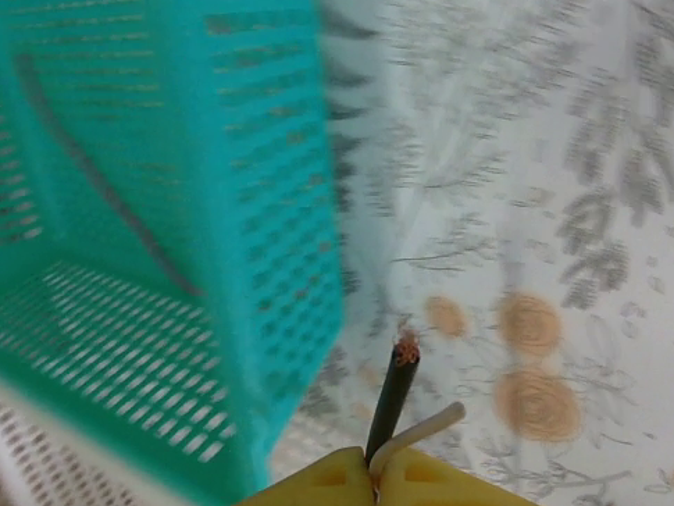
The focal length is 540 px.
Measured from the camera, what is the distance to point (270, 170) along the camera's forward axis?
0.611 feet

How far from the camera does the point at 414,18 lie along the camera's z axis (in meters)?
0.20

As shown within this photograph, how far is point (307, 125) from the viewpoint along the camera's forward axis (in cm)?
21.8

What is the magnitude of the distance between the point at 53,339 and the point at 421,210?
0.821 feet

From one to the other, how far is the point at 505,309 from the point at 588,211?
0.184 feet

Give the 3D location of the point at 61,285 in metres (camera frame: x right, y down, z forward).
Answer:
(-0.197, 0.024, 0.398)

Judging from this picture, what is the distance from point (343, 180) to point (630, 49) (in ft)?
0.42

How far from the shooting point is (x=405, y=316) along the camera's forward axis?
26.2cm

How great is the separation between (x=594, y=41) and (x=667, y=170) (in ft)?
0.16

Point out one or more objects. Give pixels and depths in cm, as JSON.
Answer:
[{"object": "teal basket", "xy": [268, 289], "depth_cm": 18.6}]

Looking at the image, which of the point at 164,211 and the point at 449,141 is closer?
the point at 449,141

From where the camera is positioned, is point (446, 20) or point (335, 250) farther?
point (335, 250)

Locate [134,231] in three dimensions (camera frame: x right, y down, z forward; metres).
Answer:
(-0.135, -0.014, 0.370)

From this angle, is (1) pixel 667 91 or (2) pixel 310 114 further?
(2) pixel 310 114

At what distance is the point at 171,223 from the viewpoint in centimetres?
34.4

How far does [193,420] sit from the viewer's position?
0.860 feet

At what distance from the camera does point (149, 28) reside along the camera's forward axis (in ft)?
0.95

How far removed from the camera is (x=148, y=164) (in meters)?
0.34
